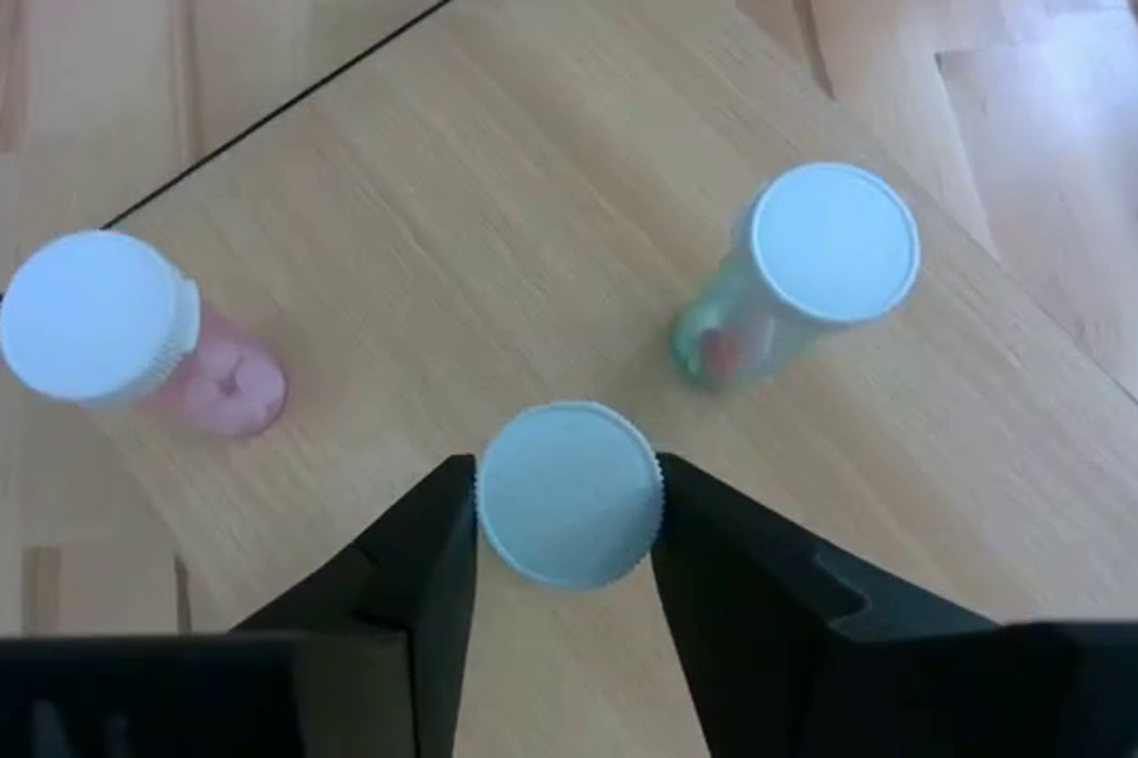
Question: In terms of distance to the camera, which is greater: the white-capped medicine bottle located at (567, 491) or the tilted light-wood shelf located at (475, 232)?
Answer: The tilted light-wood shelf.

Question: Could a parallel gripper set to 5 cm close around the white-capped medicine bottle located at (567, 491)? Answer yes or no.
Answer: Yes

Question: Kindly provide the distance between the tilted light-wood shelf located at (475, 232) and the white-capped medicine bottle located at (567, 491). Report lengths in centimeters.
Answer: Around 9.2 cm.

